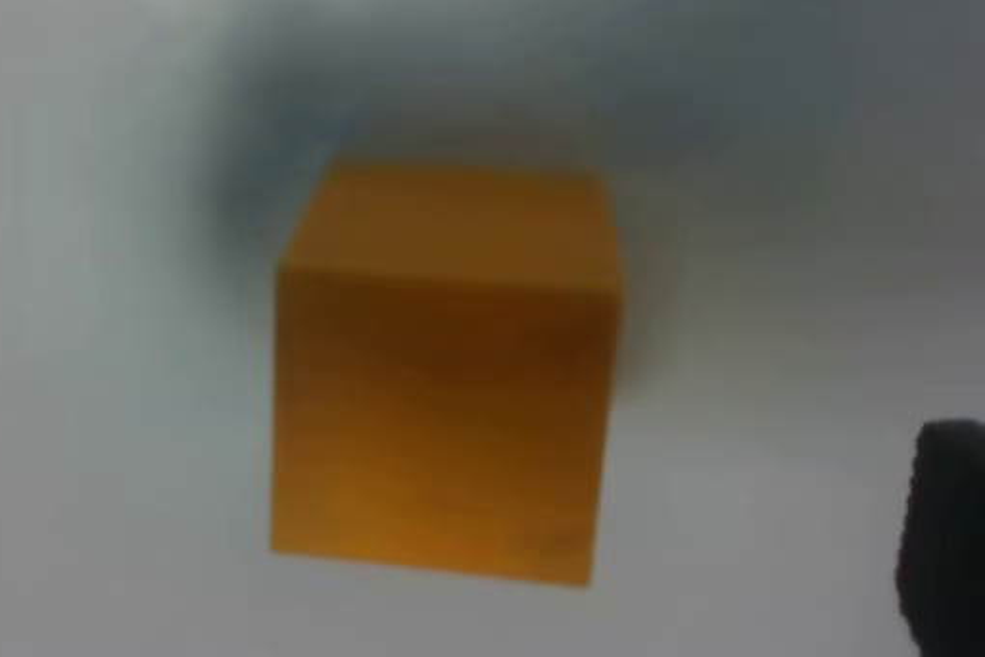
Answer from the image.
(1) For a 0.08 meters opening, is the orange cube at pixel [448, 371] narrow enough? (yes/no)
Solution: yes
